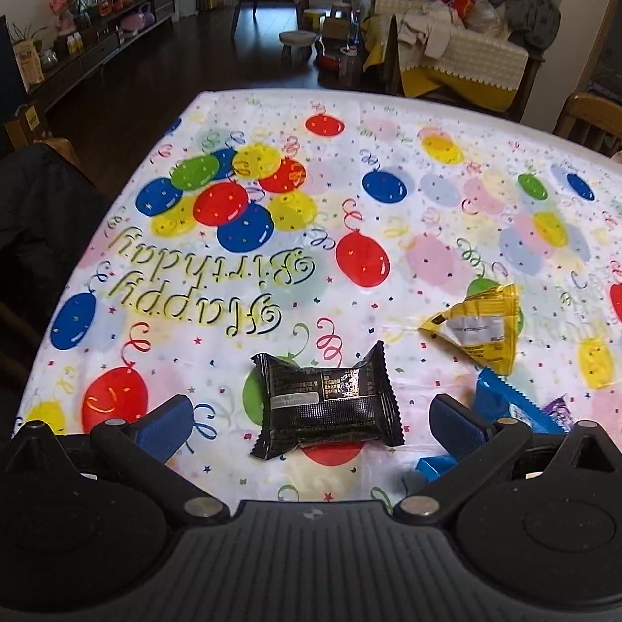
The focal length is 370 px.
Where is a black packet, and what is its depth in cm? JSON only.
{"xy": [309, 405], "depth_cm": 17.8}
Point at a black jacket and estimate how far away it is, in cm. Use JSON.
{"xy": [21, 229], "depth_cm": 29.1}
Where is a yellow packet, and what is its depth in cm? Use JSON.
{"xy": [481, 325], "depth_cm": 20.5}
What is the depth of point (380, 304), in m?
0.239
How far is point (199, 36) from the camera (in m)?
2.512
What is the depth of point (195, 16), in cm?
300.9
